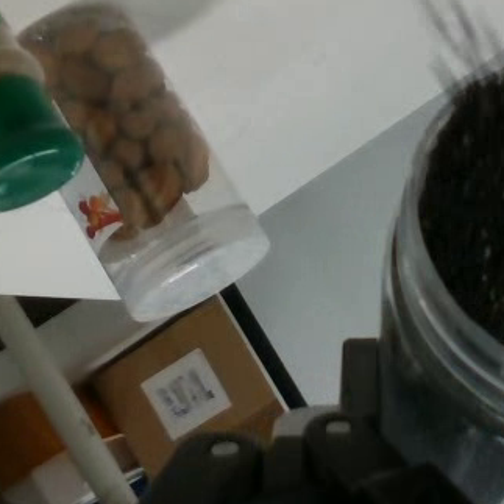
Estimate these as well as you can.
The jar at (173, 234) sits 0.368 metres from the camera.
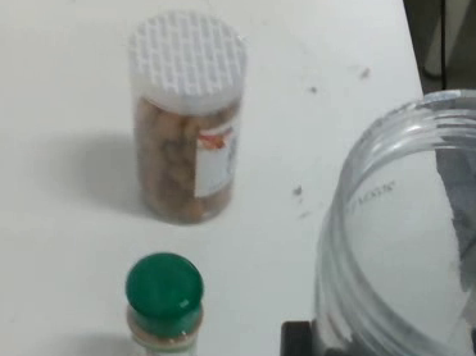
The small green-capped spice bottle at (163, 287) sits 0.361 metres from the camera.
